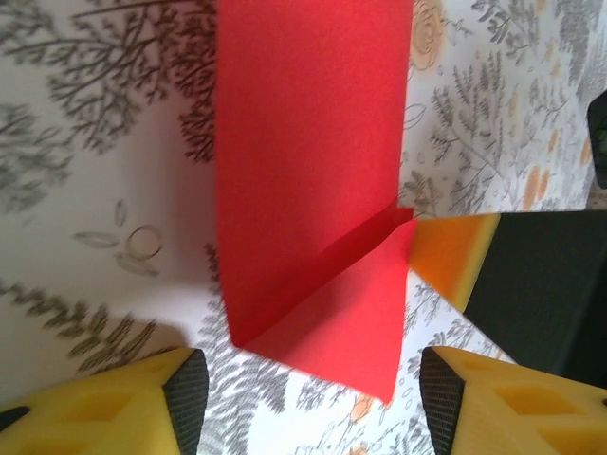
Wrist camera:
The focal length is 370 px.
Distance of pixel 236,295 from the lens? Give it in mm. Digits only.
100
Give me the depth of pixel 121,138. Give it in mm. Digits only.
72
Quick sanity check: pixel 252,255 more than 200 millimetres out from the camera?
No.
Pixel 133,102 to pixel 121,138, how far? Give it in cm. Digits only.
0.7
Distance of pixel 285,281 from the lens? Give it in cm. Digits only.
11.0
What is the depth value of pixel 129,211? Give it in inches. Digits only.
3.0
